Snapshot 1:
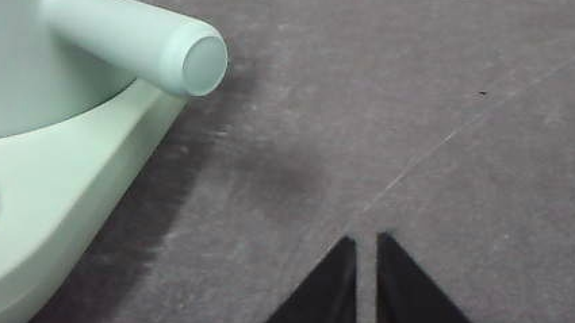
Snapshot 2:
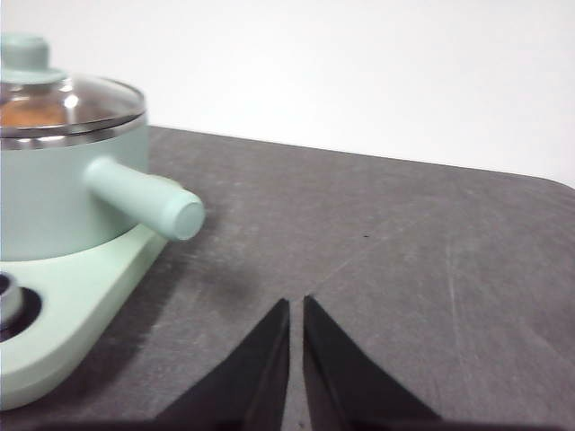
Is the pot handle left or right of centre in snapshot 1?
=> left
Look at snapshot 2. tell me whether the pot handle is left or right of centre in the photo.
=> left
